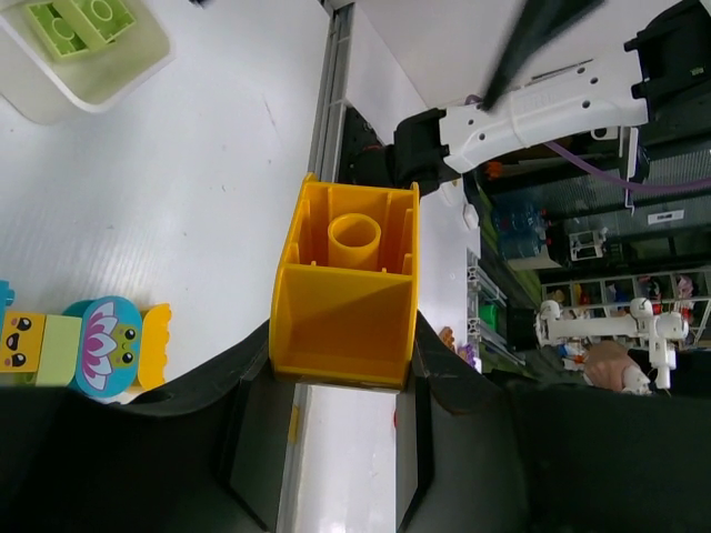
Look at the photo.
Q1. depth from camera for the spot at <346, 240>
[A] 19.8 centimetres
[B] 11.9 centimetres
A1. [B] 11.9 centimetres

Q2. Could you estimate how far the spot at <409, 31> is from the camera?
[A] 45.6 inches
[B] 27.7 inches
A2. [B] 27.7 inches

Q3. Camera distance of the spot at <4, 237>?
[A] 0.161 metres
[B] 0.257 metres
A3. [B] 0.257 metres

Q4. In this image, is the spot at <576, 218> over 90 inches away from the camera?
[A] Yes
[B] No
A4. [A] Yes

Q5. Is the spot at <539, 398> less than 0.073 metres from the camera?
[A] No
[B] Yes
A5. [B] Yes

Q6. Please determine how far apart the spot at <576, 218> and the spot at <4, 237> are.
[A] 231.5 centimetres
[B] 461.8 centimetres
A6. [B] 461.8 centimetres

